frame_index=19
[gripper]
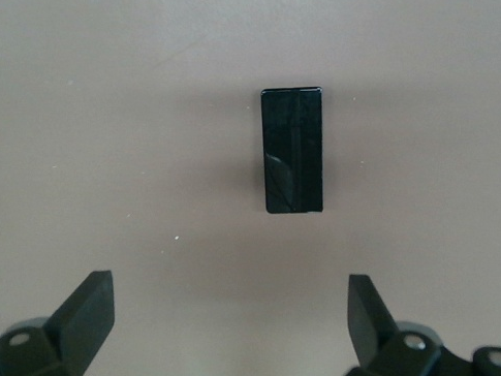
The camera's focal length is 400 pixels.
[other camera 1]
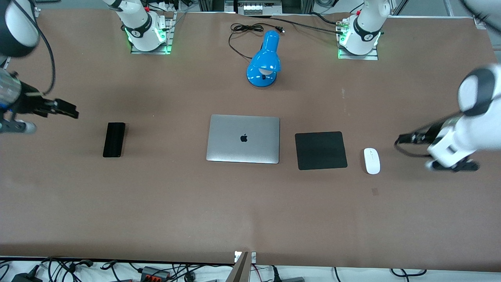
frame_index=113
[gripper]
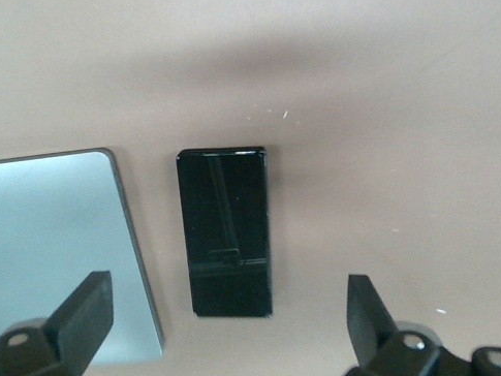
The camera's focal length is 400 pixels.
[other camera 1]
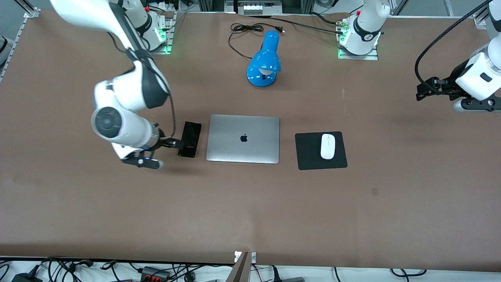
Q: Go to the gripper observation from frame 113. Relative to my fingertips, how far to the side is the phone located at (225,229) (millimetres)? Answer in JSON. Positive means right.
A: {"right_mm": -17}
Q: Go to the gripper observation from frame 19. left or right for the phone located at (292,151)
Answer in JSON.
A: {"result": "right"}
